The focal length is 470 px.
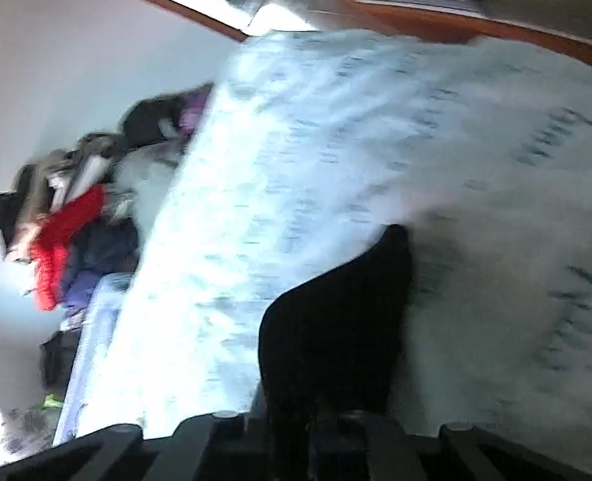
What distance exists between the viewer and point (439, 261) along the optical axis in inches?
6.20

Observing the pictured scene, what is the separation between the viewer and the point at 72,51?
2.214 meters

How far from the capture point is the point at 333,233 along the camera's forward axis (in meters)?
0.235

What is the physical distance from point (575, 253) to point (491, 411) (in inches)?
2.06

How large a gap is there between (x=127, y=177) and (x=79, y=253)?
460 millimetres

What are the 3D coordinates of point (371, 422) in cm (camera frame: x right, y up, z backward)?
(1.6, -3.7, -9.0)

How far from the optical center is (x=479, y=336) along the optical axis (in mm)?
134

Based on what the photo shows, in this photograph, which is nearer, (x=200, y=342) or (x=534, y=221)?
(x=534, y=221)

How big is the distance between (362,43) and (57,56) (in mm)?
2485

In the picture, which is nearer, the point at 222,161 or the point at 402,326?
the point at 402,326

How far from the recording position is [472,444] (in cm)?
7.7

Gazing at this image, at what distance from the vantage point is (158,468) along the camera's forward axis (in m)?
0.070

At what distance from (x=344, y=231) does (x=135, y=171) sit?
7.171 ft

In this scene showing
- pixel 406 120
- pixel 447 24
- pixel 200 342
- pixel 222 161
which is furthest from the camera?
pixel 447 24

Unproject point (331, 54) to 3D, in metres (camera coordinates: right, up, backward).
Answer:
(0.027, 0.143, -0.339)

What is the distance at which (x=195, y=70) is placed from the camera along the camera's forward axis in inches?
95.68

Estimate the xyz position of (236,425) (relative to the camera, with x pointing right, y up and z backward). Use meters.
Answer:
(-0.012, -0.038, -0.091)

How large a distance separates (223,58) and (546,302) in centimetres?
257.5

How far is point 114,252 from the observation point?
6.843 feet

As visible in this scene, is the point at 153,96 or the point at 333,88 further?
the point at 153,96

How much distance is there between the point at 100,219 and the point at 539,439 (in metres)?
2.310

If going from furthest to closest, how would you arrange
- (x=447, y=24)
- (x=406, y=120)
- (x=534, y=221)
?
(x=447, y=24), (x=406, y=120), (x=534, y=221)

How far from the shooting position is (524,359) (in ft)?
0.390
